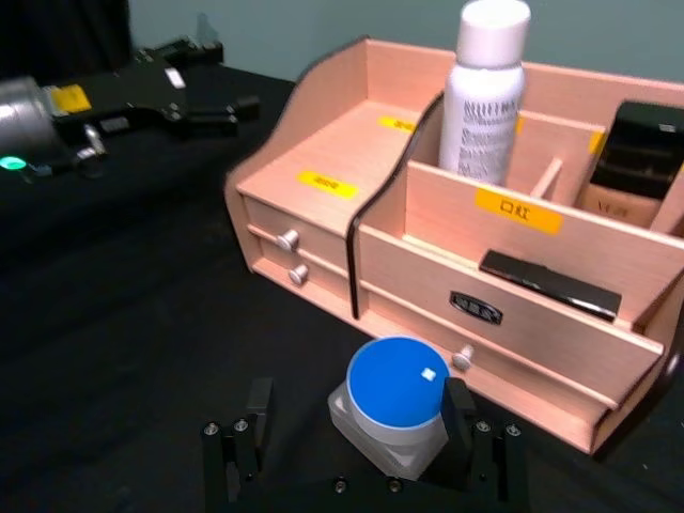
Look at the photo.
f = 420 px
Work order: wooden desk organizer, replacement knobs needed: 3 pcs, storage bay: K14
Input: Estimate the real-world distance between the blue-lidded jar seen at <395, 410> and the tiered storage box seen at <320, 230>.
Output: 12.6 cm.
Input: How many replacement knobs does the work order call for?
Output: 3 pcs
Input: Farther one, the blue-lidded jar seen at <395, 410> or the black table seen at <127, 322>?
Output: The black table.
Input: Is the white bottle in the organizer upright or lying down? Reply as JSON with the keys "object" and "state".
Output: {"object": "white bottle", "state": "upright"}
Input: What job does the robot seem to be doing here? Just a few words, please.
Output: Putting cosmetics into an organizer
Input: How far would I have to move to get from the black table seen at <127, 322> to the surface at <160, 70> in a straight line?
Output: 20.4 cm.
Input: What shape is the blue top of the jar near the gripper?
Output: The blue top is round.
